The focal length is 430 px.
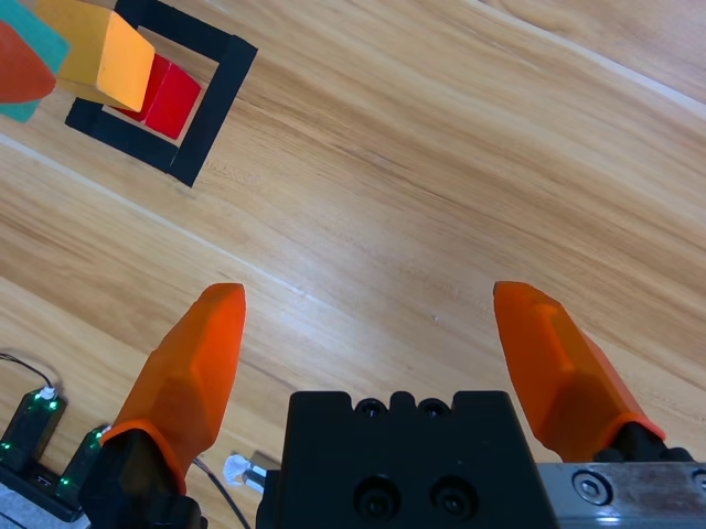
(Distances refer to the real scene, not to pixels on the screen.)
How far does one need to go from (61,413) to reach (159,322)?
0.10 metres

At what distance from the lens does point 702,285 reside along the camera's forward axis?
0.27 metres

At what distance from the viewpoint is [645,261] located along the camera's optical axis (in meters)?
0.27

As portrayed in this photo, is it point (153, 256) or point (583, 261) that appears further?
point (153, 256)

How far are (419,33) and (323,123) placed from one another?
0.08 meters

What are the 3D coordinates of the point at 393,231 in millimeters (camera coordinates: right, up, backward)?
(27, 27, -284)

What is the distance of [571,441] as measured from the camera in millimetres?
103

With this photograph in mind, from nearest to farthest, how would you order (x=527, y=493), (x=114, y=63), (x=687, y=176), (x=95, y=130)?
1. (x=527, y=493)
2. (x=114, y=63)
3. (x=687, y=176)
4. (x=95, y=130)

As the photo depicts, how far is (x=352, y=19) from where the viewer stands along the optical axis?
27.8 cm

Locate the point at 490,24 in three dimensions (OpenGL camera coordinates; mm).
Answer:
(87, 158, -272)

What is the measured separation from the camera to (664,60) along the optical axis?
0.868ft

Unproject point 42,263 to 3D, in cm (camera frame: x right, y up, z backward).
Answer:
(-22.1, 0.7, -30.4)

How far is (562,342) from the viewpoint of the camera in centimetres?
10.7

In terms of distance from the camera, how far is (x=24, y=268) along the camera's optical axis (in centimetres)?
30.5

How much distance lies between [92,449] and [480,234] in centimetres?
30.0

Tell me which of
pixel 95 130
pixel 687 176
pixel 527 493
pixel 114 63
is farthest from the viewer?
pixel 95 130

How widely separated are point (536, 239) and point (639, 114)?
0.10m

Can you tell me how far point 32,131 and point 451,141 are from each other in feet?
0.95

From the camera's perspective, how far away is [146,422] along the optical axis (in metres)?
0.09

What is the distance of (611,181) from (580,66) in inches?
2.94

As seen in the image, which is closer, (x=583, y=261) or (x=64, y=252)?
(x=583, y=261)

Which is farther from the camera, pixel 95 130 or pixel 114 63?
pixel 95 130

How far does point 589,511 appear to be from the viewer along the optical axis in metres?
0.07
